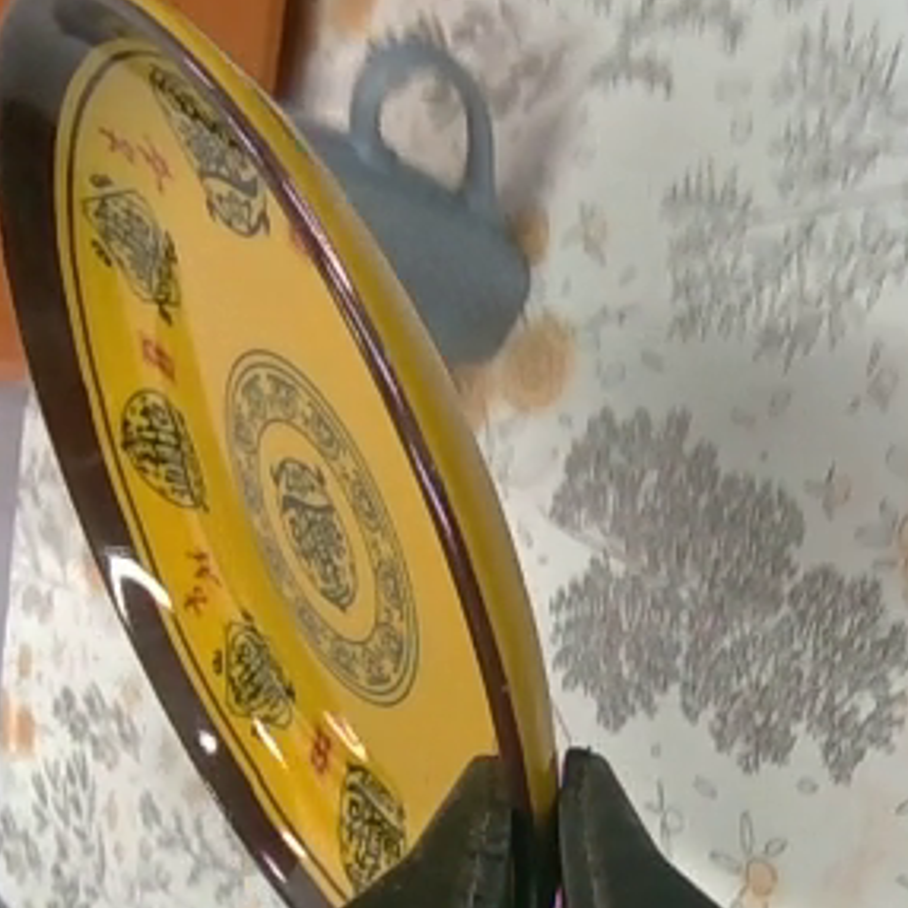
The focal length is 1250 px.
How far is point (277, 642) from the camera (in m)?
0.213
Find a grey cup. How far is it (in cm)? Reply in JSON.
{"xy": [446, 242], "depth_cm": 34.8}
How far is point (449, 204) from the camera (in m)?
0.353
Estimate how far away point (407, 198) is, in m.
0.338
